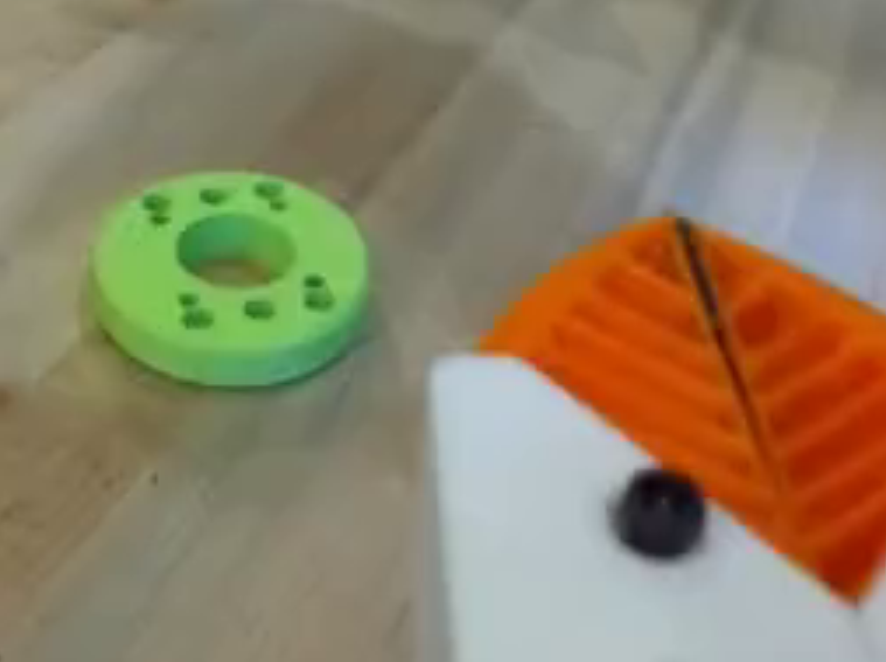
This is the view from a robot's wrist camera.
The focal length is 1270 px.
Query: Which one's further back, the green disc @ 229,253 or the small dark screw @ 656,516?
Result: the green disc
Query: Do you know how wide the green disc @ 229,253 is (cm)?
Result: About 8.5 centimeters.
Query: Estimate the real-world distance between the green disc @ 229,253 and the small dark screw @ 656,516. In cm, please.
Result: About 32.7 centimeters.
